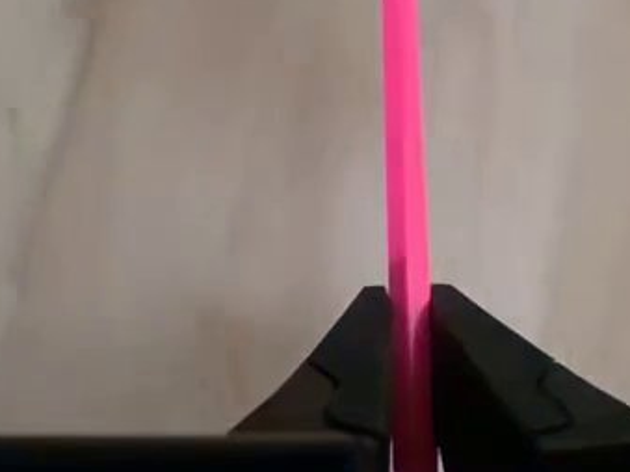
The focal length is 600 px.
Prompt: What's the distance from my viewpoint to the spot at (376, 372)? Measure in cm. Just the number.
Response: 7

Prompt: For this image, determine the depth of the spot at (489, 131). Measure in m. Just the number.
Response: 0.18

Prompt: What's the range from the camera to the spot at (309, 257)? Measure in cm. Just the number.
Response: 17

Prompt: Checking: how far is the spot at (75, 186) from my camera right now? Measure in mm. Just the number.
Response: 161

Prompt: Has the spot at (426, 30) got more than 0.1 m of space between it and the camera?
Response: Yes

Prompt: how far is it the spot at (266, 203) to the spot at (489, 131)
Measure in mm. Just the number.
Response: 71

